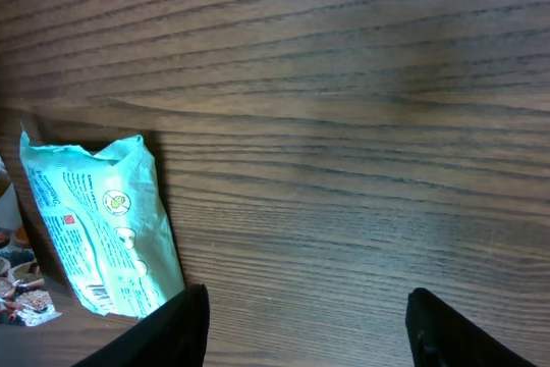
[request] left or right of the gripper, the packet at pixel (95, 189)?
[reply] left
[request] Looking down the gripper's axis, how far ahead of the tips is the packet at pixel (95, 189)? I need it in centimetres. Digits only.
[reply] 6.7
